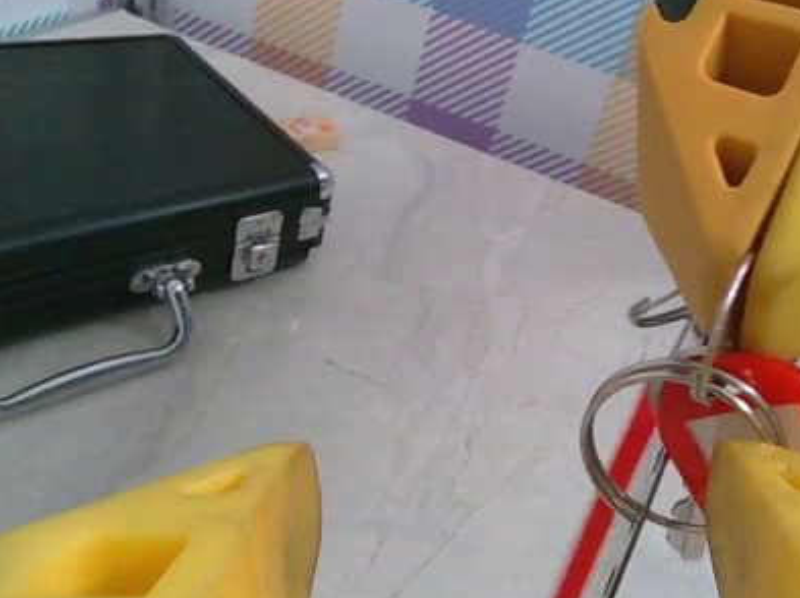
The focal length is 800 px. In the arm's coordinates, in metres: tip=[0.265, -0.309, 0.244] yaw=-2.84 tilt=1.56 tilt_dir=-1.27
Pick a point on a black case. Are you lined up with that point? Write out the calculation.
Black case: pixel (39, 171)
Spot straight below the gripper: below the image
Offset right in the image ≈ -0.198 m
Offset up in the image ≈ 0.279 m
Image right, in the arm's axes = (cos(yaw), sin(yaw)) = (cos(-2.84), sin(-2.84)) = (-0.955, -0.297)
Image up, in the arm's axes = (-sin(yaw), cos(yaw)) = (0.297, -0.955)
Move = offset right × image right + offset up × image up = -0.198 × (-0.955, -0.297) + 0.279 × (0.297, -0.955) = (0.272, -0.208) m
Goal = tip + move = (0.265, -0.309) + (0.272, -0.208) = (0.537, -0.517) m
Length of the move = √(0.272² + (-0.208)²) = 0.342 m
Lined up (within 0.02 m)? 0.342 ≥ 0.02, so no
